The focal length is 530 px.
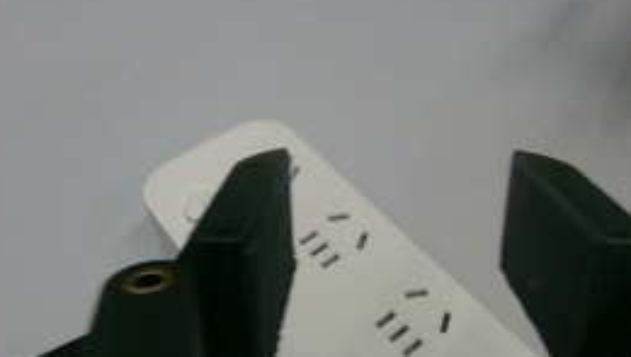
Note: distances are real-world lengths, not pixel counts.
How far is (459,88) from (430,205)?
87 mm

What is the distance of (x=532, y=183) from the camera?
0.095 metres

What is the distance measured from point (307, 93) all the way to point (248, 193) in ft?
0.677

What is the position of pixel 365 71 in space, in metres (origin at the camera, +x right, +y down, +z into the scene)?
(0.029, -0.061, 0.305)

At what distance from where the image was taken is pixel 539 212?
9.2cm

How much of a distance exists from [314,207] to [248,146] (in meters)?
0.043

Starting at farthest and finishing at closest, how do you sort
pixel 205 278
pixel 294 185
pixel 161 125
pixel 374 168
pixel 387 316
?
pixel 161 125 → pixel 374 168 → pixel 294 185 → pixel 387 316 → pixel 205 278

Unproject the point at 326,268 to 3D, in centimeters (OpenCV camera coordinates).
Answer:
(0.4, 3.1, 18.2)

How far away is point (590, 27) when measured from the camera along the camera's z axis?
0.326m

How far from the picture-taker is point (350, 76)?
303mm

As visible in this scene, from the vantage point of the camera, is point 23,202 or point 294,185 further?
point 23,202

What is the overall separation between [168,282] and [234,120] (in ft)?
0.696

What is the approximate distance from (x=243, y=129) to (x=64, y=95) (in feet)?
0.429

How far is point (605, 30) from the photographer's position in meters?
0.324

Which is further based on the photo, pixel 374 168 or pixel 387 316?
pixel 374 168

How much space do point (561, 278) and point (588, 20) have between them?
30.6 cm

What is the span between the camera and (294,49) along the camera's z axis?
32.2 cm

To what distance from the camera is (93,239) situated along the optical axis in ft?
0.771

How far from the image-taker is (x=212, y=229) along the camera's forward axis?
0.270 ft

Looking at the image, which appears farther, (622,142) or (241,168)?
(622,142)

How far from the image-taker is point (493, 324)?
16.4 centimetres

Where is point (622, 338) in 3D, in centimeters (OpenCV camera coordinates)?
(4.9, 2.5, 7.7)

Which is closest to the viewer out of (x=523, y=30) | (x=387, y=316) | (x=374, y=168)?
(x=387, y=316)
